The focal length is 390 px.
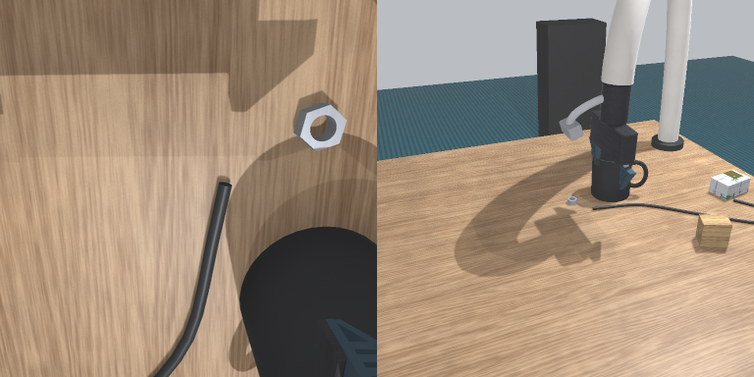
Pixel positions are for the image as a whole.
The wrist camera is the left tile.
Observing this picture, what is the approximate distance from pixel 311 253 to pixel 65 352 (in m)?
0.154

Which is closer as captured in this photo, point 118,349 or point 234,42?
point 234,42

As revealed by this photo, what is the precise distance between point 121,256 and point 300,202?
3.94 inches

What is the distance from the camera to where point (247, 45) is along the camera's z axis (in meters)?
0.180

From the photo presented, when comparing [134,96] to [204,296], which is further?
[204,296]

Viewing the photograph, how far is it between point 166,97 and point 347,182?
103 mm

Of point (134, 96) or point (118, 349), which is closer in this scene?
point (134, 96)

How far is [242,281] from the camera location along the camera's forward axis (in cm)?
22.0

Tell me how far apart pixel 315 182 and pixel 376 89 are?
0.172ft

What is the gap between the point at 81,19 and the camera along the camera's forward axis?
17.2cm

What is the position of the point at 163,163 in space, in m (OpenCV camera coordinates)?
(-0.013, -0.012, 0.196)

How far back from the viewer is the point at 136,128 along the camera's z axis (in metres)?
0.189

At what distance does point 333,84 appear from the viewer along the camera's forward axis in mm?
188

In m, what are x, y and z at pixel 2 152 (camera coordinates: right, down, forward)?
(-0.093, -0.018, 0.189)

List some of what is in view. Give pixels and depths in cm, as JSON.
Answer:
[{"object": "mug", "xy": [323, 290], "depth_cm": 16.3}, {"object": "nut", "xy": [330, 132], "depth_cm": 19.0}]

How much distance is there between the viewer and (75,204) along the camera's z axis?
0.200m

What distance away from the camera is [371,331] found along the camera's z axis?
136 mm

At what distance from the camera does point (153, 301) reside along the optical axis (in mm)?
221
